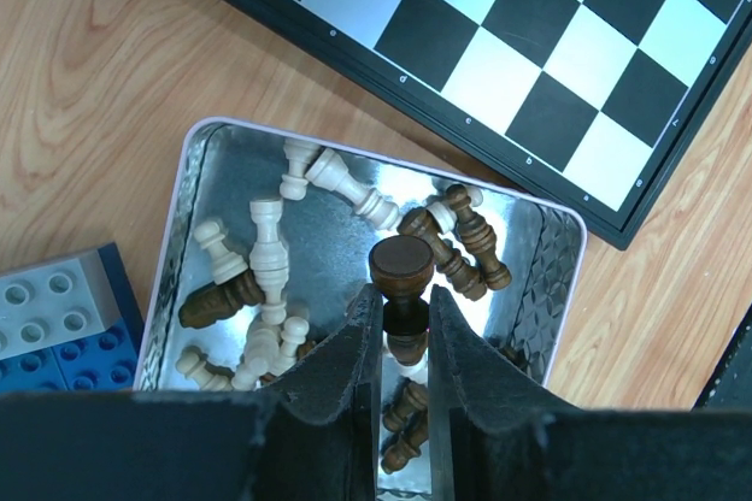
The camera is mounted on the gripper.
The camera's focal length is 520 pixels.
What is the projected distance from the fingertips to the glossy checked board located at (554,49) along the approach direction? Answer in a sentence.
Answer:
The axial distance from the jaws to the glossy checked board located at (554,49) is 140 millimeters.
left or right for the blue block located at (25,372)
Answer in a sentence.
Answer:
From the hand's current position, the blue block located at (25,372) is to the left.
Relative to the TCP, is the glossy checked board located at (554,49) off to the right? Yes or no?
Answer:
Yes.
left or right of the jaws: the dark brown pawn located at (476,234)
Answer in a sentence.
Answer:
To center on the dark brown pawn located at (476,234), the arm must translate right.
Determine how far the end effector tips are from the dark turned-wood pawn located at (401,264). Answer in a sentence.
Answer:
From the end effector fingertips to the dark turned-wood pawn located at (401,264) it is 24 millimeters.
